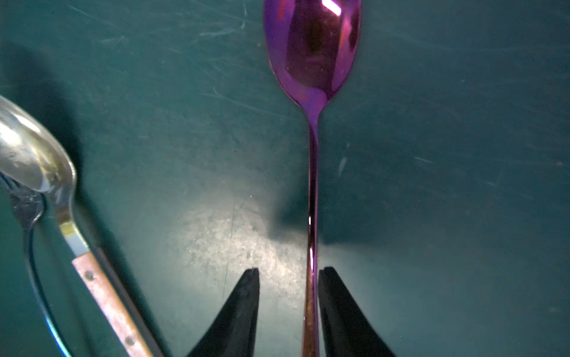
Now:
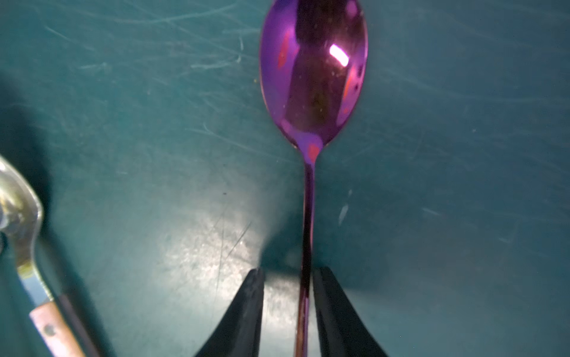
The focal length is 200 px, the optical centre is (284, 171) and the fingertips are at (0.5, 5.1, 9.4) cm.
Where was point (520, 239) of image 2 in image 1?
[507, 181]
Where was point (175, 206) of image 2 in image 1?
[191, 166]
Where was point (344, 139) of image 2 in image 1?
[342, 96]
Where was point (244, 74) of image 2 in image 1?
[248, 39]
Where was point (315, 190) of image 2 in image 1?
[318, 145]
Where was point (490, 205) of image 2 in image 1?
[478, 151]
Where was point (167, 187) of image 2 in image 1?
[183, 148]
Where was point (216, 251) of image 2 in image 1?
[229, 205]
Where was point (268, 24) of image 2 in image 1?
out of view
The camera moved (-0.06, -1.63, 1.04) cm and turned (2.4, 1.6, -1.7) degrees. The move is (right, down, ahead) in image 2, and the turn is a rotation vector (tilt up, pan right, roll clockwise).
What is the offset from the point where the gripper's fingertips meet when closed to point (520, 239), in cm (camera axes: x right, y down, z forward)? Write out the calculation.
In image 1: (507, 181)
Lens distortion: small, but non-square pixels can throw off triangulation
Estimated depth ≈ 9.1 cm
Right of the camera ≈ 10.7 cm
Down from the camera ≈ 2.9 cm
From the fingertips = (right, down, depth) - fingertips = (10.7, 2.9, 9.1) - (0.5, 5.1, 9.4) = (10.2, -2.2, -0.3) cm
Is that point where the fingertips would close? no
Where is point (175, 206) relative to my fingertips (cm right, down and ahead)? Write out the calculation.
In image 1: (191, 166)
Lens distortion: small
With the camera's turn undone = (191, 166) rotated by (-2.4, -1.6, 1.7) degrees = (184, 171)
Parallax in y = 171 - 206 = -35 px
Pixels from centre = 171 - 171 = 0 px
Depth = (focal length · move down - pixels from centre · move ahead) / parallax = (200 · (-1.63) - 0 · 1.04) / (-35) = (-326 - 0) / (-35) = -326 / (-35) = 9.3 cm
Right of the camera = (x - centre x) · depth / focal length = (175 - 284) · 9.3 / 200 = -5.1 cm
Down from the camera = (y - centre y) · depth / focal length = (206 - 171) · 9.3 / 200 = 1.6 cm
From the fingertips = (right, down, depth) - fingertips = (-5.1, 1.6, 9.3) - (0.5, 5.1, 9.4) = (-5.6, -3.5, -0.1) cm
Is that point where the fingertips would close? no
